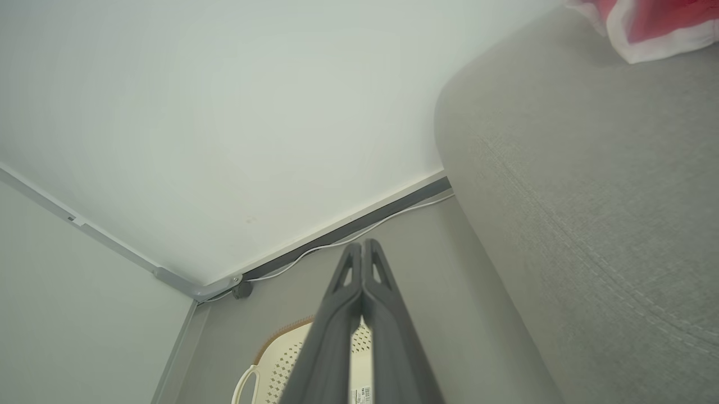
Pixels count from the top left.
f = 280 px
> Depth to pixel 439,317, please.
Somewhere near 58.2 cm.
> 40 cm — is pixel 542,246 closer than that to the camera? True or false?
true
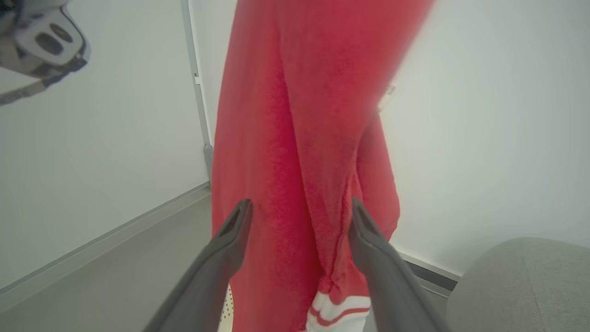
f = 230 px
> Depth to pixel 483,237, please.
Somewhere near 58.2 cm.
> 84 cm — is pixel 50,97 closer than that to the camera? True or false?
true
